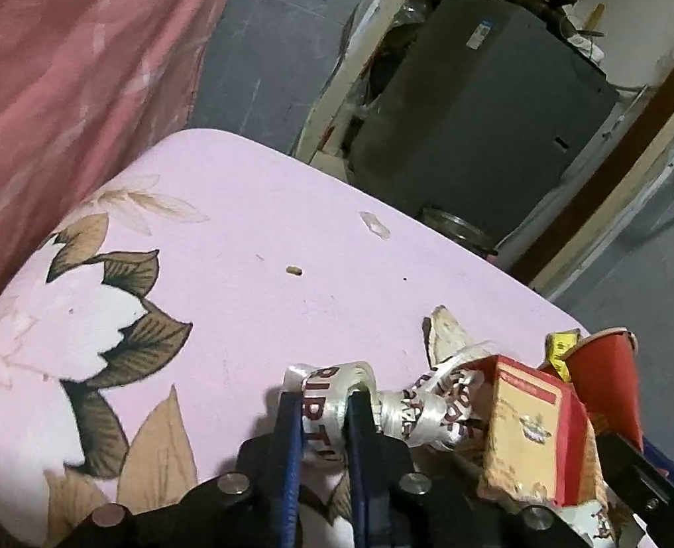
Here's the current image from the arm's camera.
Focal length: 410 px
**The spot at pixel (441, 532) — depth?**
6.1 cm

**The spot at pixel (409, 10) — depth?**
145.8 cm

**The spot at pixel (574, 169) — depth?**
114.5 cm

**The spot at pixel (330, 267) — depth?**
21.2 cm

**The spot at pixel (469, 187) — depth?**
116.4 cm

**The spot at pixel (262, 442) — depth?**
9.1 cm

